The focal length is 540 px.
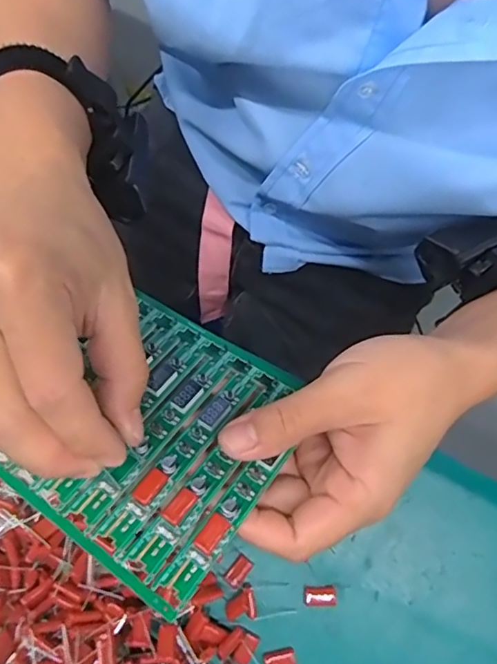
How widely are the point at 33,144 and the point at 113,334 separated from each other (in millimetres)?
99

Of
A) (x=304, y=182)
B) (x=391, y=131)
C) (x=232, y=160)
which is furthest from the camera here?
(x=232, y=160)

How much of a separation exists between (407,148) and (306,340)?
0.236 m

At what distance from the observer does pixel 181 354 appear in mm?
284

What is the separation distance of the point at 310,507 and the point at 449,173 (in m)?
0.200

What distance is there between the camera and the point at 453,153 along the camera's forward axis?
302 millimetres

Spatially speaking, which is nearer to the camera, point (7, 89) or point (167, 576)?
point (167, 576)

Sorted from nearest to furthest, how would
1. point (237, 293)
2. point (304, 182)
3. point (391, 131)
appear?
point (391, 131)
point (304, 182)
point (237, 293)

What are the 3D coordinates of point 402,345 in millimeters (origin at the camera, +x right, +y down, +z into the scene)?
(71, 6, 252)

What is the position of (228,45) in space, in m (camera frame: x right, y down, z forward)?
(-0.012, -0.169, 0.320)

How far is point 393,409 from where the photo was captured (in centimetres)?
23.8

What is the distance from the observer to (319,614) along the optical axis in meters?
0.282

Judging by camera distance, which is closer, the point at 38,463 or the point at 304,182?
the point at 38,463

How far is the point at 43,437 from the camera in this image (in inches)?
7.77

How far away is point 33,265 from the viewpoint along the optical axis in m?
0.186

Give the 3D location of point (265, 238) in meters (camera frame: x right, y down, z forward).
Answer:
(0.014, -0.080, 0.465)

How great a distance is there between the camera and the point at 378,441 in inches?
9.25

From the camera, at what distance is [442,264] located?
0.320 meters

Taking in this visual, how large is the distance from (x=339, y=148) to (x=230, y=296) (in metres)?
0.248

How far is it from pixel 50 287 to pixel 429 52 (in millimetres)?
182

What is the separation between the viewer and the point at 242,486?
24.0cm

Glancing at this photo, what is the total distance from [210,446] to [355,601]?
0.121 m

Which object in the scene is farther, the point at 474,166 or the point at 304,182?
the point at 304,182
